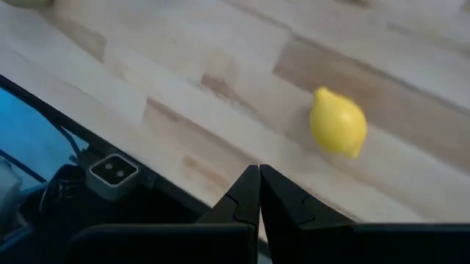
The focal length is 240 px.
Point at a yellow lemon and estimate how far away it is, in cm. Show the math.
Pixel: (338, 121)
Edges: (309, 114), (366, 130)
Size in pixels = sqrt((366 - 309)**2 + (130 - 114)**2) = 59 px
Actual size ~ 4.7 cm
Depth = focal length * actual size / size in pixels = 240 * 4.7 / 59 = 19.1 cm
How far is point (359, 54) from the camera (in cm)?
19.9
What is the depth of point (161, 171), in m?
0.31
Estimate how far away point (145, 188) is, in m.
0.32
